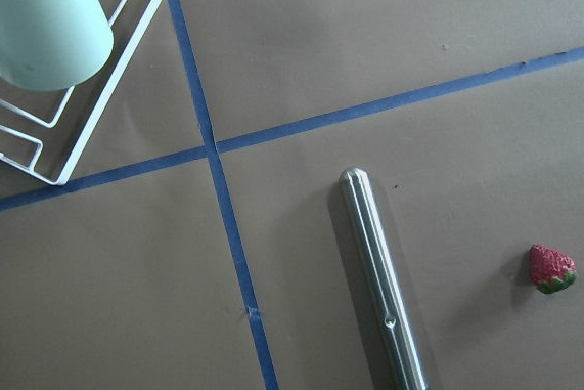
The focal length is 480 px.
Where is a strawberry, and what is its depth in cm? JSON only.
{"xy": [550, 267], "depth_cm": 35.1}
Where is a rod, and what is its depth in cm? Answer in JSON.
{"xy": [386, 291], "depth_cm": 35.8}
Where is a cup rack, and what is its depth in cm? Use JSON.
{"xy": [68, 138], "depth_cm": 38.3}
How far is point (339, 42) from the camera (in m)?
0.391
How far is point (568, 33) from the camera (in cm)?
39.1
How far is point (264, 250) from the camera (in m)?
0.378
